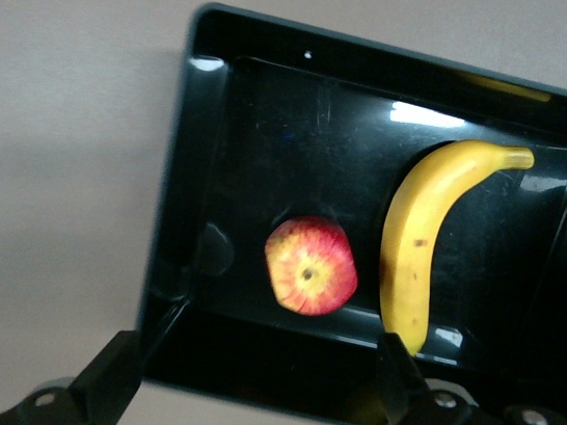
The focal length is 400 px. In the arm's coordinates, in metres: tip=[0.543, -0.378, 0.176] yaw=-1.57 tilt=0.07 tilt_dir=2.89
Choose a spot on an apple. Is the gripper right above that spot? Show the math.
Apple: pixel (309, 265)
Spot straight below the gripper: (271, 264)
Offset right in the picture ≈ 0.026 m
Offset up in the picture ≈ 0.000 m
Picture right, in the arm's axes = (cos(yaw), sin(yaw)) = (cos(-1.57), sin(-1.57)) = (0.001, -1.000)
Picture up, in the arm's axes = (-sin(yaw), cos(yaw)) = (1.000, 0.001)
Move = offset right × picture right + offset up × picture up = 0.026 × (0.001, -1.000) + 0.000 × (1.000, 0.001) = (0.000, -0.026) m
Target = tip + move = (0.543, -0.378) + (0.000, -0.026) = (0.543, -0.404) m
Distance to move = √(0.000² + (-0.026)²) = 0.026 m
Lined up (within 0.02 m)? 0.026 ≥ 0.02, so no
